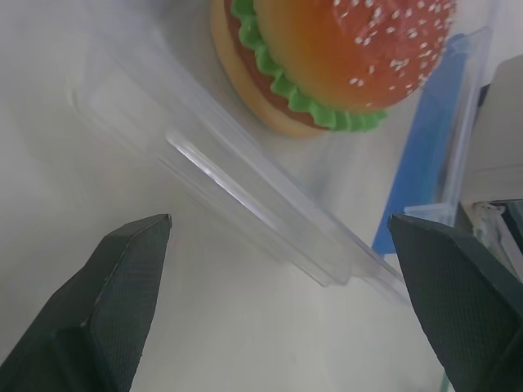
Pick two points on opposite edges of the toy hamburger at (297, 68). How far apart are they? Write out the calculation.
Actual span: about 8.8 cm
Edge pixels: (225, 68), (433, 68)
Span in the image = 433 - 225 = 208 px
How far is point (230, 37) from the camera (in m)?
0.130
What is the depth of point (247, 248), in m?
0.137
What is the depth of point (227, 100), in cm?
14.4
